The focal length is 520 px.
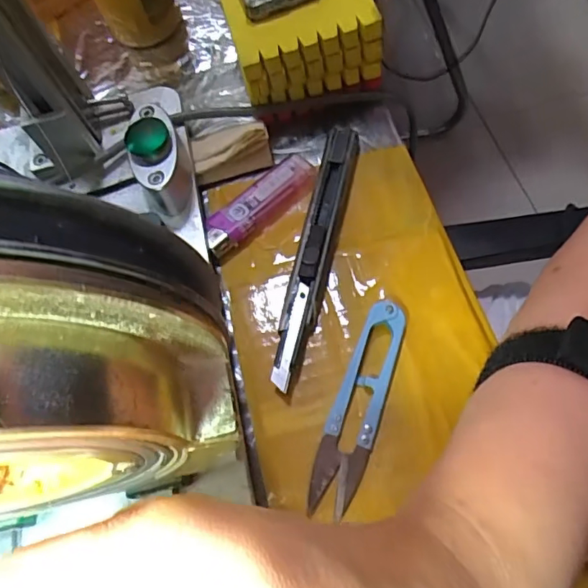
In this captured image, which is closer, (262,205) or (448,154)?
(262,205)

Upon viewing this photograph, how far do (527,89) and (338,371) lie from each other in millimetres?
1371

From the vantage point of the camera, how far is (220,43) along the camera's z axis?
1.233 ft

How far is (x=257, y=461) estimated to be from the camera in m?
0.245

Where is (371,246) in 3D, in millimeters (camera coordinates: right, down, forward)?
(43, -26, 290)

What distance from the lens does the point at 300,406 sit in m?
0.255

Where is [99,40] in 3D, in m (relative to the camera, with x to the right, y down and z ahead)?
(-0.147, -0.191, 0.395)

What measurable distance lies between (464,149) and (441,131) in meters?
0.082

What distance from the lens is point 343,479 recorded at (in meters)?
0.238

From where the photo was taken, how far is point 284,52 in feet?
0.957

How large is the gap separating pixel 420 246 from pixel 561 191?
1.290 m

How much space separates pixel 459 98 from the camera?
4.079ft

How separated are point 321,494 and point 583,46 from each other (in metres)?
1.570

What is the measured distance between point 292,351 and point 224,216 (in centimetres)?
9.0

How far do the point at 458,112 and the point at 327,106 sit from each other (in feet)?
3.519

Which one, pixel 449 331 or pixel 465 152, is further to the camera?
pixel 465 152

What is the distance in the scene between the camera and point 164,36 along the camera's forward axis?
1.242ft

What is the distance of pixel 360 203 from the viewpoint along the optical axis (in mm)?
301

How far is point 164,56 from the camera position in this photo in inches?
14.92

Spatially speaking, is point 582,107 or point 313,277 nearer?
point 313,277

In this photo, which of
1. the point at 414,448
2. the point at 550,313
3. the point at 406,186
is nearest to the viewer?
the point at 550,313

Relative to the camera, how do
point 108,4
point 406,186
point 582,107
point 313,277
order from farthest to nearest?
point 582,107
point 108,4
point 406,186
point 313,277

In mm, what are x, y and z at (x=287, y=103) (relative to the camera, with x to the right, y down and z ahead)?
(-4, -116, 318)
